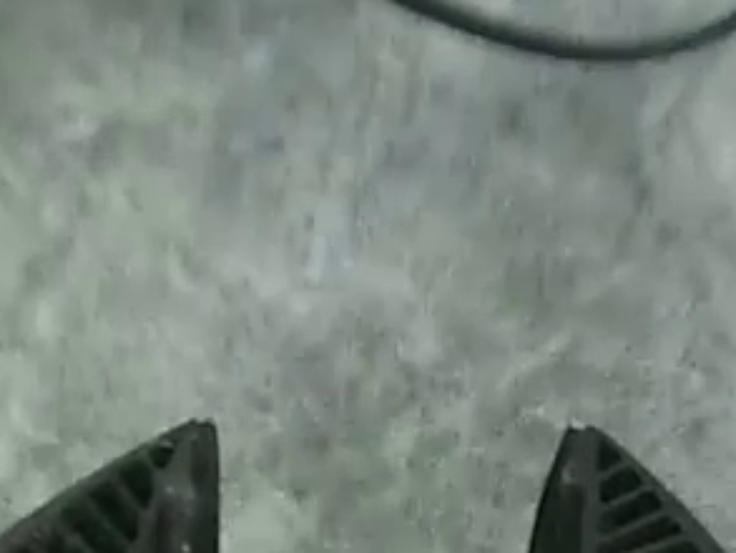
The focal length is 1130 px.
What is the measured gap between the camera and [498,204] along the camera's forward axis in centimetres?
18.6

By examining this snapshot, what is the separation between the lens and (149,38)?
16.6 centimetres

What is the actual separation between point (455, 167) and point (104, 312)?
61 mm

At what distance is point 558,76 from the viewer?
0.621 feet

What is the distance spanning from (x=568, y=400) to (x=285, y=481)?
0.166 ft

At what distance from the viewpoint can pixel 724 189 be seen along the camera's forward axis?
0.201m

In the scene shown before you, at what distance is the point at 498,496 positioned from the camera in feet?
0.617

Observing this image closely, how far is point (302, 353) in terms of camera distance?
0.576 ft

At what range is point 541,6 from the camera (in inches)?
7.37

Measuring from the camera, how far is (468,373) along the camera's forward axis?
0.609 ft

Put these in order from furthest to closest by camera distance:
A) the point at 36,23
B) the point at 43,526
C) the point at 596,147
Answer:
the point at 596,147, the point at 36,23, the point at 43,526

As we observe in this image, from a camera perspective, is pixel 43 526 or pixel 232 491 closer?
pixel 43 526

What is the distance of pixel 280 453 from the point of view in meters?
0.175

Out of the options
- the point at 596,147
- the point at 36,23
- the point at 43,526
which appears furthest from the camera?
the point at 596,147

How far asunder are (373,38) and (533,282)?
0.157ft

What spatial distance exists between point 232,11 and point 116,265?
1.65 inches

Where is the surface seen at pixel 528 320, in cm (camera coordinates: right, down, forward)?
(2.6, 0.7, 18.9)

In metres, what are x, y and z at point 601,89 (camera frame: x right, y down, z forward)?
(0.039, -0.031, 0.192)

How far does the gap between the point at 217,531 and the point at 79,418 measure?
5.2 cm

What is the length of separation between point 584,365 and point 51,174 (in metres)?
0.093

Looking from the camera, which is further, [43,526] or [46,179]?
[46,179]

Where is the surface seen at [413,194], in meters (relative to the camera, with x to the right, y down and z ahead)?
(0.007, -0.013, 0.181)

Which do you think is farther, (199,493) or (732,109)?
(732,109)
